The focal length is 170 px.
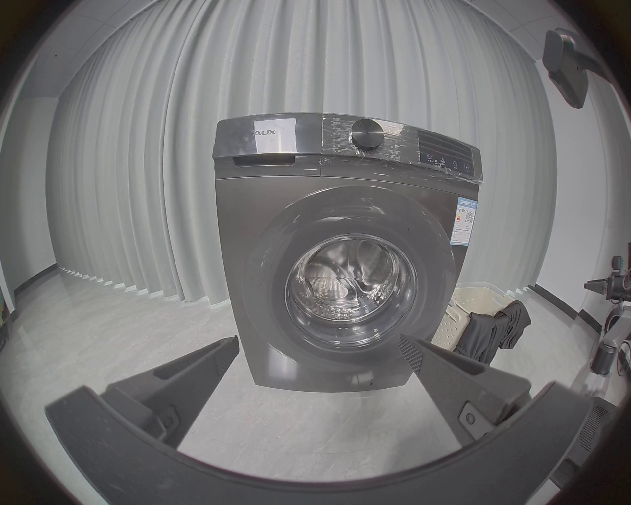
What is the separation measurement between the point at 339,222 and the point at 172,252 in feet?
3.465

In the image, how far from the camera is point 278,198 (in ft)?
1.013

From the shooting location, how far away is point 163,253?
87.9cm

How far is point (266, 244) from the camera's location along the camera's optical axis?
30.8cm

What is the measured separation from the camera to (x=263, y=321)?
373 mm

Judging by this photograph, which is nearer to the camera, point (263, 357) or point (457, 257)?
point (457, 257)

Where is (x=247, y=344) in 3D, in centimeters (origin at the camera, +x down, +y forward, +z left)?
(26.9, 44.3, 19.7)

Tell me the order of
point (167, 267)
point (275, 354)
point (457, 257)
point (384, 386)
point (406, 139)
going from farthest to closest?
1. point (167, 267)
2. point (384, 386)
3. point (275, 354)
4. point (457, 257)
5. point (406, 139)

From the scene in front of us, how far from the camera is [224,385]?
20.42 inches

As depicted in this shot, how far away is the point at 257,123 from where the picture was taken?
261 mm

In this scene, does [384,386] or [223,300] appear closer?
[384,386]

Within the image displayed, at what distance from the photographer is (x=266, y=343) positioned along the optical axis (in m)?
0.436

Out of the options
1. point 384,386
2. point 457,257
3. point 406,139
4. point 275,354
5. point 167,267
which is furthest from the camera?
point 167,267

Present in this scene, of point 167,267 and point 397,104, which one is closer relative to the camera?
point 397,104

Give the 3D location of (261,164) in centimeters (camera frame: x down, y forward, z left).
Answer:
(-16.1, 28.7, 9.9)

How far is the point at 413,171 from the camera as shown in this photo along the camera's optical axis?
0.279 meters

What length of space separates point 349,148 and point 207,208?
86.7 cm

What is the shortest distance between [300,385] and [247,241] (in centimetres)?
53.3

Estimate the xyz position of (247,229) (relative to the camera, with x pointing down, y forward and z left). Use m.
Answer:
(-0.047, 0.333, 0.136)

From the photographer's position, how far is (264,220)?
325mm

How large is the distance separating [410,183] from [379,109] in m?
0.685

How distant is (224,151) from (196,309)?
1.046 meters

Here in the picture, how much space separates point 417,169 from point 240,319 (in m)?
0.533
